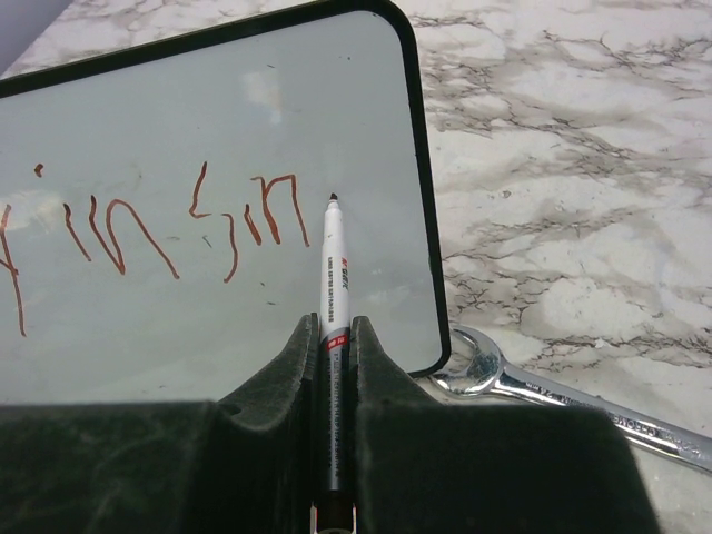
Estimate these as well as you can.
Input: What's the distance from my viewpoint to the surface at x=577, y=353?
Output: 283 millimetres
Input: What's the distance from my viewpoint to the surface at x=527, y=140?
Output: 371 millimetres
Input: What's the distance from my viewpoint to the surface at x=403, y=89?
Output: 164 millimetres
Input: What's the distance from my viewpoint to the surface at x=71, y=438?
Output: 32 millimetres
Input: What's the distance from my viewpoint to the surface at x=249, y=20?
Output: 152 millimetres
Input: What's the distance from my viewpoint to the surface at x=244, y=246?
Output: 204 millimetres
